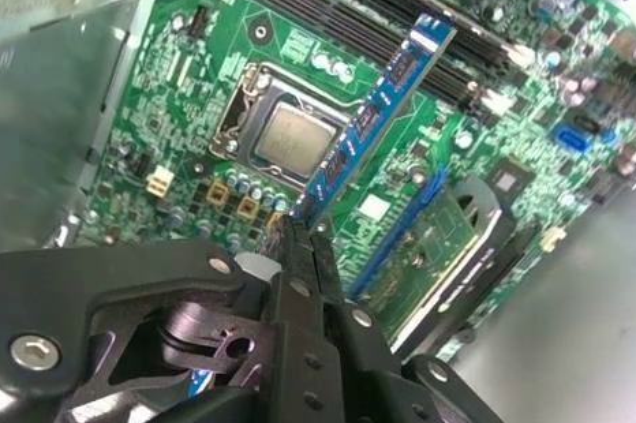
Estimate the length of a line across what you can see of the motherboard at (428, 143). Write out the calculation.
True size ≈ 24.6 cm
Edge pixels: (141, 47), (604, 203)
Size in the image = √((604 - 141)² + (203 - 47)²) = 489 px
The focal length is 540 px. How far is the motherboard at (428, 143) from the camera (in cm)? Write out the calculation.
Distance from the camera = focal length · true size / size in the image = 540 · 24.6 / 489 = 27.2 cm
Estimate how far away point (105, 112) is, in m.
0.285
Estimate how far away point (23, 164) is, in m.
0.197
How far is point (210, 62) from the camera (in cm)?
26.1
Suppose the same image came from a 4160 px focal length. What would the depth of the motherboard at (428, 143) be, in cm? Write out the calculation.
Distance from the camera = focal length · true size / size in the image = 4160 · 24.6 / 489 = 209.3 cm
